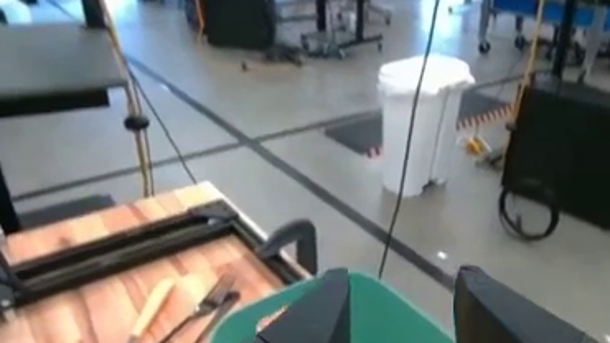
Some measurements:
How far is the surface at column 294, row 5 from where the picture was taken? 5.57 m
Which is nearer to the camera, would you say: the surface at column 551, row 261 or the surface at column 129, row 32? The surface at column 551, row 261
If I'm looking through this camera, how far away is the surface at column 416, row 324? 0.50 m
Is the gap between the camera and the surface at column 312, row 22 smaller than 9 m? (yes/no) Yes
Tell me which of the surface at column 569, row 172 and the surface at column 388, row 60 is more distant from the lens. The surface at column 388, row 60
